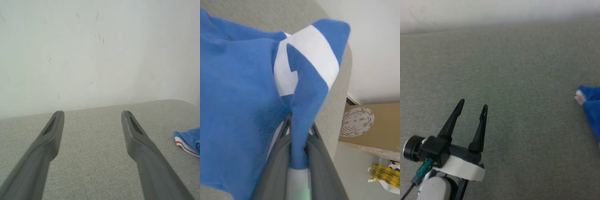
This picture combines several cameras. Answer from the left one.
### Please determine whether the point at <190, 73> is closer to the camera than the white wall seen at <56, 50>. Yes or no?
No

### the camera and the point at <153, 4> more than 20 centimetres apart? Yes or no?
Yes

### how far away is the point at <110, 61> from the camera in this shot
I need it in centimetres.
57.1 centimetres

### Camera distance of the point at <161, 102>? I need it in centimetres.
55.4 centimetres

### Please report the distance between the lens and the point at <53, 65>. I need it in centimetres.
48.8 centimetres

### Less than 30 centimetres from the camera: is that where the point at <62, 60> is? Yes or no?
No

